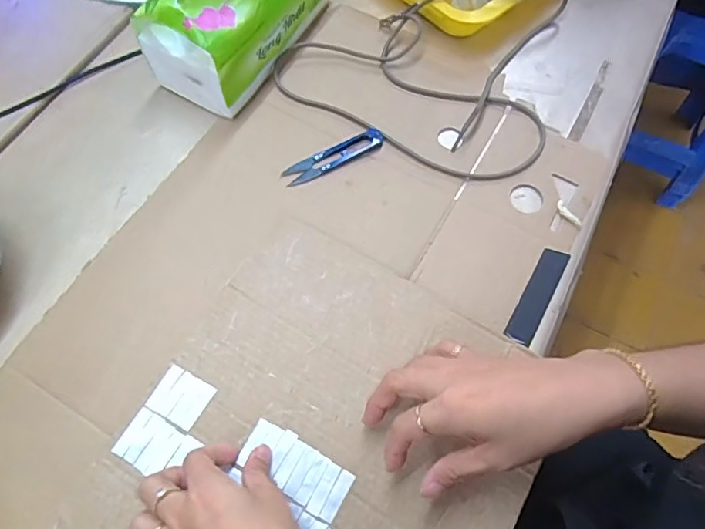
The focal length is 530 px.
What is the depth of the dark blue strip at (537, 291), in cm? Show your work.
Edge pixels: (559, 252), (515, 340)
Actual size ≈ 8.4 cm
Size in the image = √((559 - 515)² + (340 - 252)²) = 98 px
Distance from the camera = focal length · actual size / size in the image = 530 · 8.4 / 98 = 45.4 cm
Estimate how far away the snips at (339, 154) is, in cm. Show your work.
Edge pixels: (288, 184), (384, 138)
Actual size ≈ 10.1 cm
Size in the image = √((384 - 288)² + (184 - 138)²) = 106 px
Distance from the camera = focal length · actual size / size in the image = 530 · 10.1 / 106 = 50.5 cm
